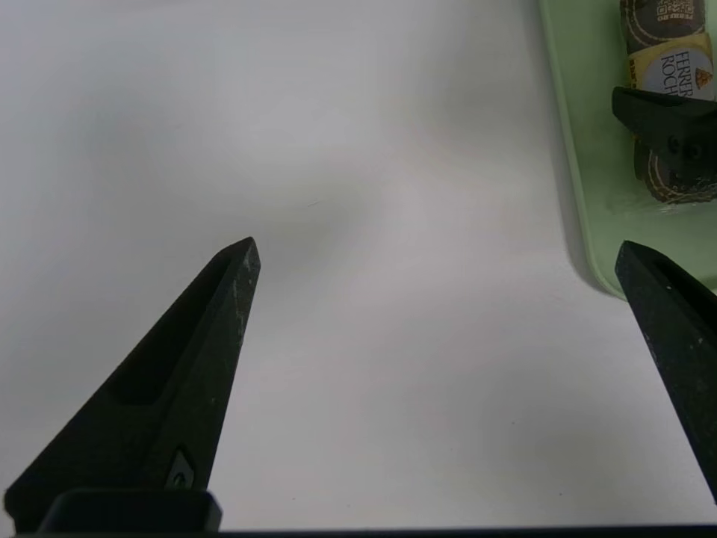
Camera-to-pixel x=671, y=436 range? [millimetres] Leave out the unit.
260

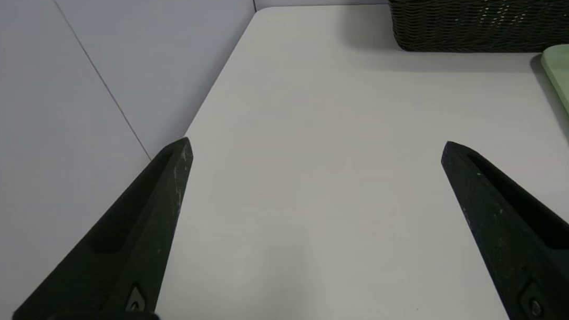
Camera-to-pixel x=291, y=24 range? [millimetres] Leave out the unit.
575

